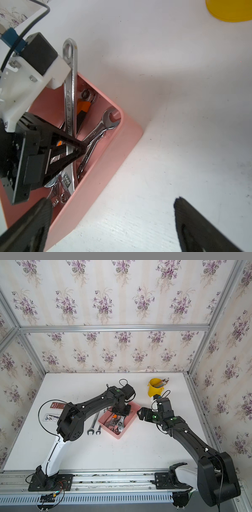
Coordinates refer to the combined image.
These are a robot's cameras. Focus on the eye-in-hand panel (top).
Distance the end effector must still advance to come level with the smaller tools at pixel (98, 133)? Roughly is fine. Around 15 cm to go.
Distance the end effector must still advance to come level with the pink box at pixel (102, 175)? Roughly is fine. Around 8 cm to go.
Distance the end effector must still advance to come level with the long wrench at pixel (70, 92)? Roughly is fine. Around 12 cm to go.
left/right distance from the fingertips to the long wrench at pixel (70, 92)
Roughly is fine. 5 cm left to line up with the long wrench at pixel (70, 92).
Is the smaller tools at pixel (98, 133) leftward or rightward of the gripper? I'd say left.
